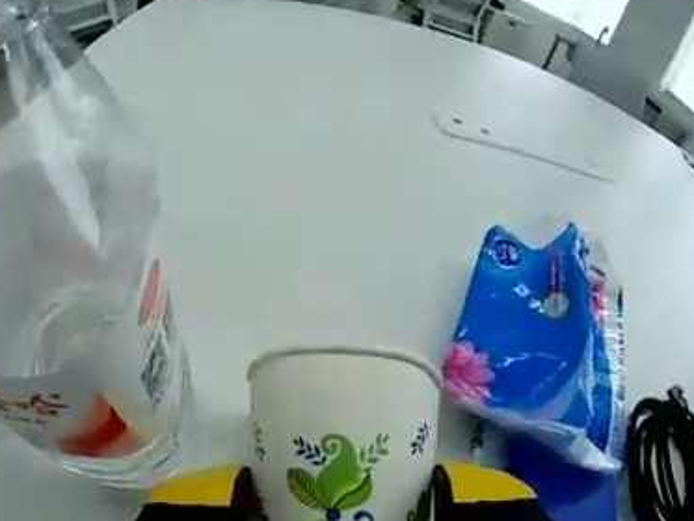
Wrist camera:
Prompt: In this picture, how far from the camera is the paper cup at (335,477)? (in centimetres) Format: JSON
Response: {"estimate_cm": 7.8}

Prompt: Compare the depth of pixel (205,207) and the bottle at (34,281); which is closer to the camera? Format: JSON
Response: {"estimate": "bottle at (34,281)"}

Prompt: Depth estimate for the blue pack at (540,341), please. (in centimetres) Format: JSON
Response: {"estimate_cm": 17.5}

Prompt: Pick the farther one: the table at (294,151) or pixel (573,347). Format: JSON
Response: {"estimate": "table at (294,151)"}

